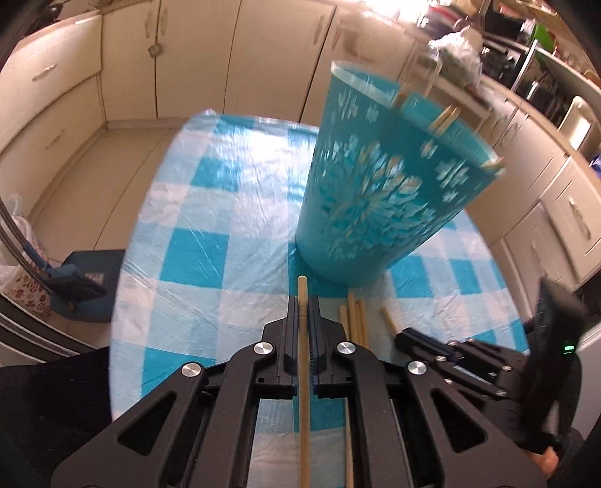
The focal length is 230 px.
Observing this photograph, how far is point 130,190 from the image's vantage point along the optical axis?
70.6cm

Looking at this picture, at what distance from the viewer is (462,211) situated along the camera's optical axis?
0.348 metres

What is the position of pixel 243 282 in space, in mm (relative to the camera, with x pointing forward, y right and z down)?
(186, -46, 31)

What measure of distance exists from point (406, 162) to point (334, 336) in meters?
0.085

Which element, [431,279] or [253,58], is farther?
[253,58]

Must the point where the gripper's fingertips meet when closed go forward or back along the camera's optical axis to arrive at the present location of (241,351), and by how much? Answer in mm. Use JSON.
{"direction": "back", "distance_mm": 55}

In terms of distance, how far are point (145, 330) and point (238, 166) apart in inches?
8.15

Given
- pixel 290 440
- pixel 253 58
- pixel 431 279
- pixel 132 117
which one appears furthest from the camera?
pixel 132 117

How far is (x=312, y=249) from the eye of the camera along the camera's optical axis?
194 millimetres

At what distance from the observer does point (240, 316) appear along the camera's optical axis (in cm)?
16.9

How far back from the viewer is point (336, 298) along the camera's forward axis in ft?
0.656

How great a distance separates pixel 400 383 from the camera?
0.209 ft

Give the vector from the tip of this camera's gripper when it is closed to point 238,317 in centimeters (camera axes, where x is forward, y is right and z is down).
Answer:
(3.7, -4.6, 2.1)

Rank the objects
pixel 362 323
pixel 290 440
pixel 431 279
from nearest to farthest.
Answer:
pixel 290 440 → pixel 362 323 → pixel 431 279

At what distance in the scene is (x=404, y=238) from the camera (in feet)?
0.450

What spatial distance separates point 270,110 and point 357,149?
1.016m

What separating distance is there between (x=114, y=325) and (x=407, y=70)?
1188 millimetres

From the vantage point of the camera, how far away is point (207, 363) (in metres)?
0.140

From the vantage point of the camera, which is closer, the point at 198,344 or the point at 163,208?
the point at 198,344

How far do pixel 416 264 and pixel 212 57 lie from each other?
1.049m

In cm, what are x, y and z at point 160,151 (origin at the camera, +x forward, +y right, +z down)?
(85.8, -63.3, -42.5)

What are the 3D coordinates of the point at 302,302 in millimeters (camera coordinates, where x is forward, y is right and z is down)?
(127, 2, 33)

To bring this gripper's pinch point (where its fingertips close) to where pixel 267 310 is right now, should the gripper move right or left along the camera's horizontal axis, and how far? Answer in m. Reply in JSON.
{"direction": "left", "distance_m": 0.025}

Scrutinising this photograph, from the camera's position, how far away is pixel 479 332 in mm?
211

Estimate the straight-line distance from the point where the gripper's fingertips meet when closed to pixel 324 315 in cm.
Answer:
6.6

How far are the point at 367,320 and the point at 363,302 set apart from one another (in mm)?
17

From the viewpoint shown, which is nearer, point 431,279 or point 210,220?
point 210,220
